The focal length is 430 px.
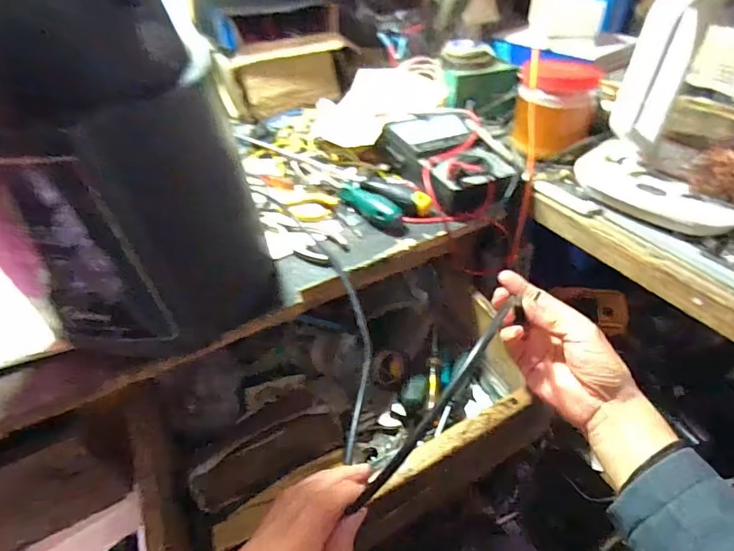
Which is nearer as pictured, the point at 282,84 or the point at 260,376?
the point at 260,376

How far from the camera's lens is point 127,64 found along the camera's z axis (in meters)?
0.296

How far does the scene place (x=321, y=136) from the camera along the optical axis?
24.02 inches

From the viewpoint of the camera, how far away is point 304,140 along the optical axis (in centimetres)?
62.1

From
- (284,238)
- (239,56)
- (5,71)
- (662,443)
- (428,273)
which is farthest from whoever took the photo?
(239,56)

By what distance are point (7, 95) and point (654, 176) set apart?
21.87 inches

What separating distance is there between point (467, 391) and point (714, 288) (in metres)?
0.271

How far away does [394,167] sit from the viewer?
555 millimetres

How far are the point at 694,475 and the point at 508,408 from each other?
0.150m

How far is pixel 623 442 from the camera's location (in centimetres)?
34.2

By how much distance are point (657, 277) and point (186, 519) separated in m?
0.502

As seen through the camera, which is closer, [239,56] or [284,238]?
[284,238]

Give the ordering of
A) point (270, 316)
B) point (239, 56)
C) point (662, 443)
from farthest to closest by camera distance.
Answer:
point (239, 56) > point (270, 316) > point (662, 443)

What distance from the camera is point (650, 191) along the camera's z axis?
431 mm

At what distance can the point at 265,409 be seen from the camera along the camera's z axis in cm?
52.6

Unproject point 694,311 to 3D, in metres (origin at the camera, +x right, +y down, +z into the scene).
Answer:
(0.308, 0.033, 0.386)

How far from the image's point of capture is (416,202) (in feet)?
1.619

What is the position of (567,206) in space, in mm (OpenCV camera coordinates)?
(233, -80, 487)

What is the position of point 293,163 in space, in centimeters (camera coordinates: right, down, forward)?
(-9.4, -14.6, 57.4)

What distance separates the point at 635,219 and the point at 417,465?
1.089ft

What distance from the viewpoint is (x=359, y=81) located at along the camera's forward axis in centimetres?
64.4

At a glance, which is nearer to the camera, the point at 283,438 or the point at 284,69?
the point at 283,438

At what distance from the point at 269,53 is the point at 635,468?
676 mm
